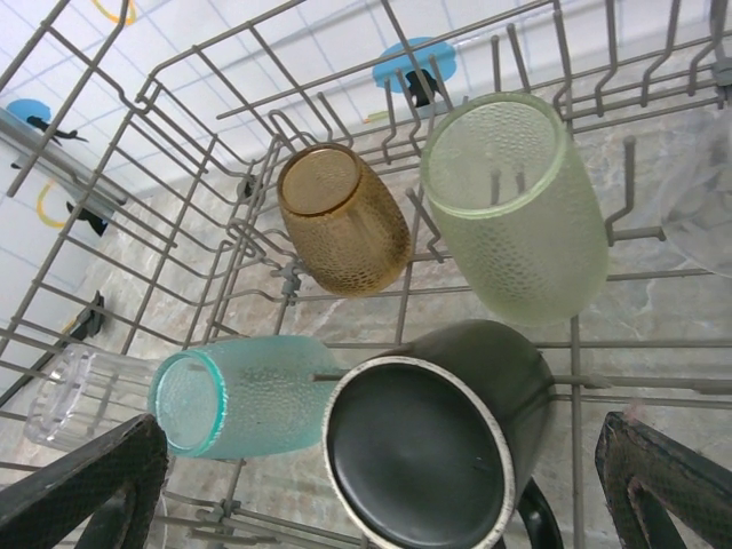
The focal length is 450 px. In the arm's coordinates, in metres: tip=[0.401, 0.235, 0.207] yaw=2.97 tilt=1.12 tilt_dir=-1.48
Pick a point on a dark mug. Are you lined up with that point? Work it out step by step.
Dark mug: pixel (436, 428)
Going straight down, the gripper lands at: (491, 491)
Offset right in the picture ≈ -0.015 m
Offset up in the picture ≈ 0.022 m
Picture right, in the arm's axes = (cos(yaw), sin(yaw)) = (cos(2.97), sin(2.97)) = (-0.985, 0.171)
Picture up, in the arm's axes = (-sin(yaw), cos(yaw)) = (-0.171, -0.985)
Move = offset right * picture right + offset up * picture up = -0.015 * (-0.985, 0.171) + 0.022 * (-0.171, -0.985) = (0.011, -0.024) m
Goal = tip + move = (0.401, 0.235) + (0.011, -0.024) = (0.412, 0.211) m
Length of the move = sqrt(0.011^2 + (-0.024)^2) = 0.026 m
Lined up (within 0.02 m)? 0.026 >= 0.02, so no
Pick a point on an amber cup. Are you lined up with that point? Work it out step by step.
Amber cup: pixel (344, 220)
Going straight down, the gripper lands at: (491, 491)
Offset right in the picture ≈ -0.052 m
Offset up in the picture ≈ 0.131 m
Picture right, in the arm's axes = (cos(yaw), sin(yaw)) = (cos(2.97), sin(2.97)) = (-0.985, 0.171)
Picture up, in the arm's axes = (-sin(yaw), cos(yaw)) = (-0.171, -0.985)
Move = offset right * picture right + offset up * picture up = -0.052 * (-0.985, 0.171) + 0.131 * (-0.171, -0.985) = (0.029, -0.138) m
Goal = tip + move = (0.401, 0.235) + (0.029, -0.138) = (0.430, 0.097) m
Length of the move = sqrt(0.029^2 + (-0.138)^2) = 0.141 m
Lined up (within 0.02 m)? 0.141 >= 0.02, so no
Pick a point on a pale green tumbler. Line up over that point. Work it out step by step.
Pale green tumbler: pixel (507, 183)
Going straight down, the gripper lands at: (491, 491)
Offset right in the picture ≈ 0.033 m
Offset up in the picture ≈ 0.099 m
Picture right, in the arm's axes = (cos(yaw), sin(yaw)) = (cos(2.97), sin(2.97)) = (-0.985, 0.171)
Picture up, in the arm's axes = (-sin(yaw), cos(yaw)) = (-0.171, -0.985)
Move = offset right * picture right + offset up * picture up = 0.033 * (-0.985, 0.171) + 0.099 * (-0.171, -0.985) = (-0.049, -0.092) m
Goal = tip + move = (0.401, 0.235) + (-0.049, -0.092) = (0.352, 0.143) m
Length of the move = sqrt((-0.049)^2 + (-0.092)^2) = 0.104 m
Lined up to begin with (within 0.02 m)? 0.104 >= 0.02, so no
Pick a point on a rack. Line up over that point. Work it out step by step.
Rack: pixel (224, 275)
Going straight down, the gripper lands at: (491, 491)
Offset right in the picture ≈ -0.244 m
Offset up in the picture ≈ 0.212 m
Picture right, in the arm's axes = (cos(yaw), sin(yaw)) = (cos(2.97), sin(2.97)) = (-0.985, 0.171)
Picture up, in the arm's axes = (-sin(yaw), cos(yaw)) = (-0.171, -0.985)
Move = offset right * picture right + offset up * picture up = -0.244 * (-0.985, 0.171) + 0.212 * (-0.171, -0.985) = (0.204, -0.251) m
Goal = tip + move = (0.401, 0.235) + (0.204, -0.251) = (0.605, -0.016) m
Length of the move = sqrt(0.204^2 + (-0.251)^2) = 0.323 m
Lined up to begin with (within 0.02 m)? 0.323 >= 0.02, so no
